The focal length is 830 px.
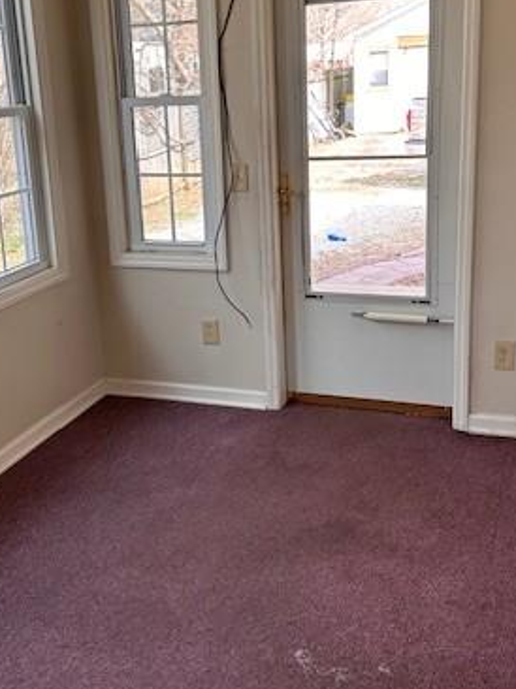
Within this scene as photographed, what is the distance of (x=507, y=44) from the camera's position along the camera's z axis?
3036mm

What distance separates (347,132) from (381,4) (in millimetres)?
516

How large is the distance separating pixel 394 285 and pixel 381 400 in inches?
21.1

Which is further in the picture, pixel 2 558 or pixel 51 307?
pixel 51 307

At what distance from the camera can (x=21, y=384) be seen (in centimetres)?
341

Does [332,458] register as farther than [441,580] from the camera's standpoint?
Yes

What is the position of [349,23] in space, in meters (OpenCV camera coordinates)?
(0.37, -1.30, 3.27)

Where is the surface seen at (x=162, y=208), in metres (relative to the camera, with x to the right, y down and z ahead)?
(-0.44, -0.63, 3.73)

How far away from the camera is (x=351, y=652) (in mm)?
2263

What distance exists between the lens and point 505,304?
332 centimetres

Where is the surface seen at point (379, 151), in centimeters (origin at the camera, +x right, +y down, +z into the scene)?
(50, -80, 338)

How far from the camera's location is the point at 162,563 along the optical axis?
268 centimetres

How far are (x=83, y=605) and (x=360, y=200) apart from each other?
1.94 meters

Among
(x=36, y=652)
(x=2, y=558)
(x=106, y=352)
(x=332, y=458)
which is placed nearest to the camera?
(x=36, y=652)

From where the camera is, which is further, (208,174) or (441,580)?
(208,174)

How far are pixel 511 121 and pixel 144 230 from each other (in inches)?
65.4

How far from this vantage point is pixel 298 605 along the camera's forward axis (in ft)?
8.08

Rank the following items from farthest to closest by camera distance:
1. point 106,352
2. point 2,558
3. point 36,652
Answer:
point 106,352 → point 2,558 → point 36,652

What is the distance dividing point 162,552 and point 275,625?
527 mm

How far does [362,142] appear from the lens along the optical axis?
11.1 feet

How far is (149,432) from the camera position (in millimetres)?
3627

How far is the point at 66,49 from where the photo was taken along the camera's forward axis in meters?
3.50

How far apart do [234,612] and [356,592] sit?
37cm
